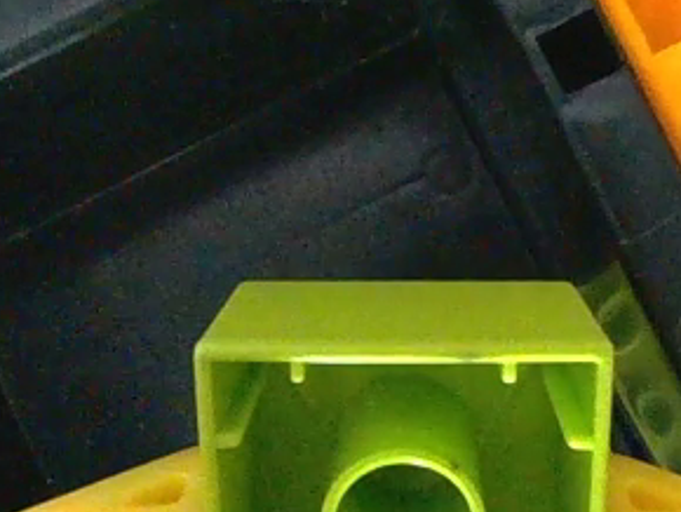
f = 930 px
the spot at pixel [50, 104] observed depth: 11.1 cm.
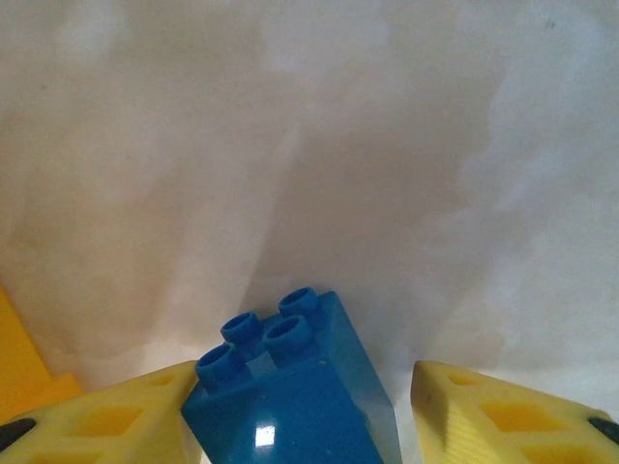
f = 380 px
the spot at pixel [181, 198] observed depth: 9.7 cm.
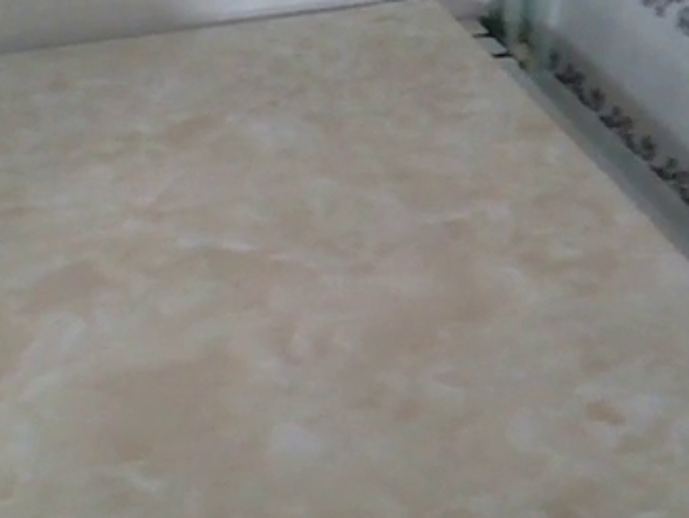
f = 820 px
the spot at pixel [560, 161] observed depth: 40.7 cm.
